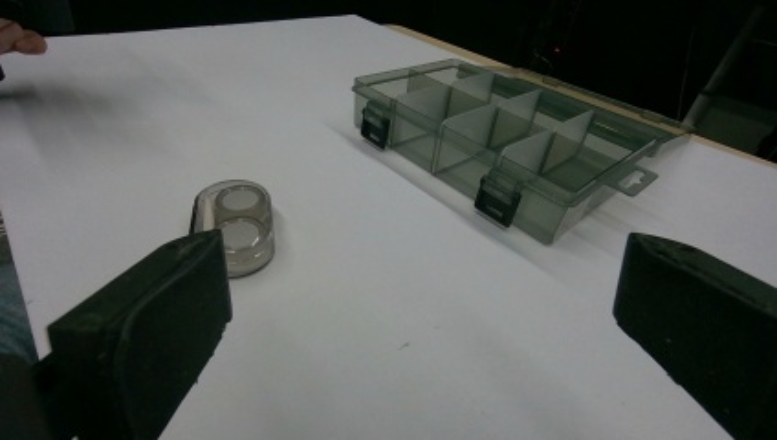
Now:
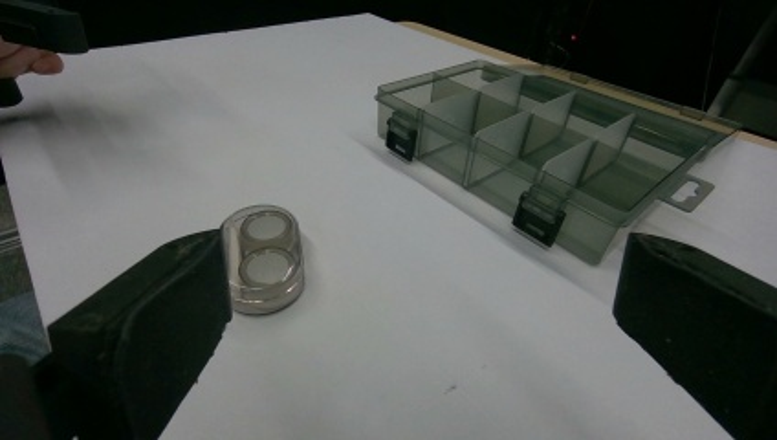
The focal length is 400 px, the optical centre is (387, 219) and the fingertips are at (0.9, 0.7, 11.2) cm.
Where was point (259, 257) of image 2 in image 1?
[231, 225]
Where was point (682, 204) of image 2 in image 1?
[627, 190]
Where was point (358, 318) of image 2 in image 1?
[323, 284]
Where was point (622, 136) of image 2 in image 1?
[581, 131]
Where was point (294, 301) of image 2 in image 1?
[263, 267]
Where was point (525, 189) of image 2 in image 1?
[485, 173]
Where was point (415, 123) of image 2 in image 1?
[388, 112]
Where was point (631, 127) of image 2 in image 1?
[590, 123]
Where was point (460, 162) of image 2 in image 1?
[430, 150]
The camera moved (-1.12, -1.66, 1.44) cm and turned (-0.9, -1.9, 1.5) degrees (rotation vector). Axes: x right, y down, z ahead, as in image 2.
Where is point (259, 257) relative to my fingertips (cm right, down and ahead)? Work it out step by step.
Match in image 1: (231, 225)
Lens distortion: small
With the camera's turn undone = (231, 225) rotated by (0.9, 1.9, -1.5) degrees = (246, 223)
Shift in y = 223 - 257 = -34 px
Pixels from centre = 223 - 219 = 4 px
Depth = (focal length * move down - pixels from centre * move ahead) / shift = (400 * (-1.66) - 4 * 1.44) / (-34) = (-664 - 5.76) / (-34) = -669.76 / (-34) = 19.7 cm
Right of the camera = (x - centre x) * depth / focal length = (259 - 387) * 19.7 / 400 = -6.3 cm
Down from the camera = (y - centre y) * depth / focal length = (257 - 219) * 19.7 / 400 = 1.9 cm
From the fingertips = (right, down, depth) - fingertips = (-6.3, 1.9, 19.7) - (0.9, 0.7, 11.2) = (-7.2, 1.2, 8.5) cm
Between the fingers? no
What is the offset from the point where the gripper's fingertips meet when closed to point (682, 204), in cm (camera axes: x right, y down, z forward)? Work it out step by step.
Match in image 1: (627, 190)
Lens distortion: small
With the camera's turn undone = (627, 190) rotated by (0.9, 1.9, -1.5) degrees = (645, 176)
Shift in x = 645 - 682 = -37 px
Pixels from centre = 645 - 387 = 258 px
Depth = (focal length * move right - pixels from centre * move ahead) / shift = (400 * (-1.12) - 258 * 1.44) / (-37) = (-448 - 371.52) / (-37) = -819.52 / (-37) = 22.1 cm
Right of the camera ~ 16.5 cm
Down from the camera ~ -0.8 cm
From the fingertips = (right, down, depth) - fingertips = (16.5, -0.8, 22.1) - (0.9, 0.7, 11.2) = (15.6, -1.5, 10.9) cm
Between the fingers? no
